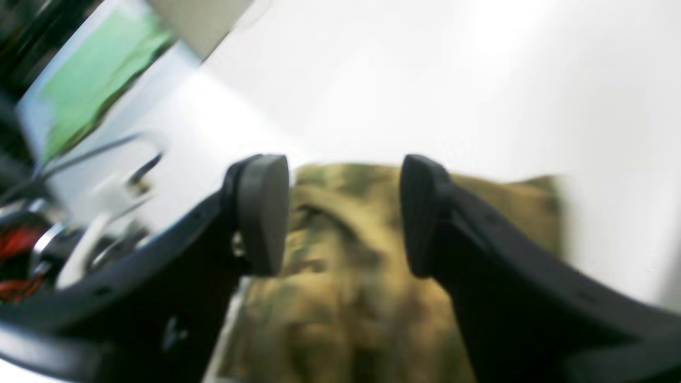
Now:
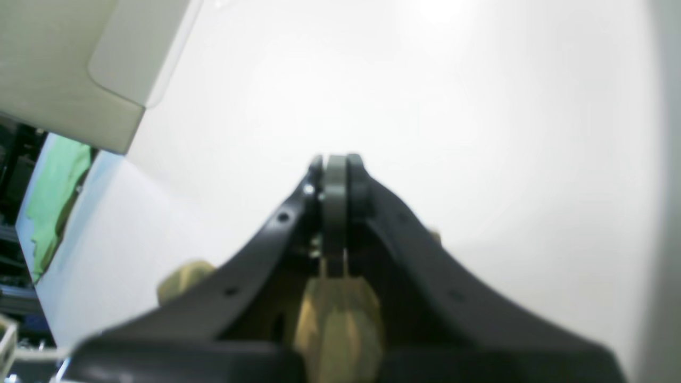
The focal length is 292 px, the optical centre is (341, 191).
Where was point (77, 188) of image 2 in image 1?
[127, 85]
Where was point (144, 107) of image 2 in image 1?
[229, 29]
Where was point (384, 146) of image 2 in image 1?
[503, 117]
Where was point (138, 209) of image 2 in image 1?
[213, 117]
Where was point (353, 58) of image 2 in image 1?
[482, 46]
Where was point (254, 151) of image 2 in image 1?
[365, 94]
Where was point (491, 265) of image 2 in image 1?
[584, 211]
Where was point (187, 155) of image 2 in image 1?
[283, 82]
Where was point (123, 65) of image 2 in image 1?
out of view
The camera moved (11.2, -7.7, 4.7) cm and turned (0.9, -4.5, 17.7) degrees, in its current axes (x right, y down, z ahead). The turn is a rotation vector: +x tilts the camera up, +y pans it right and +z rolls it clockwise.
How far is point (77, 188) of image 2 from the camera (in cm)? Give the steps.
Match in image 1: (127, 85)
Lens distortion: small
Without the rotation = (127, 85) rotated by (-0.9, 4.5, -17.7) degrees = (141, 158)
Disparity in x = 141 - 77 = 64 px
Pixels from centre = 141 - 341 = -200 px
Depth = (focal length * move right - pixels from centre * move ahead) / disparity = (292 * 11.2 - (-200) * 4.7) / 64 = (3270.4 - (-940)) / 64 = 4210.4 / 64 = 65.8 cm
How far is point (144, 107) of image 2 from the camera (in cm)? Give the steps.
Match in image 1: (229, 29)
Lens distortion: small
Without the rotation = (229, 29) rotated by (-0.9, 4.5, -17.7) degrees = (214, 76)
Disparity in x = 214 - 144 = 70 px
Pixels from centre = 214 - 341 = -127 px
Depth = (focal length * move right - pixels from centre * move ahead) / disparity = (292 * 11.2 - (-127) * 4.7) / 70 = (3270.4 - (-596.9)) / 70 = 3867.3 / 70 = 55.2 cm
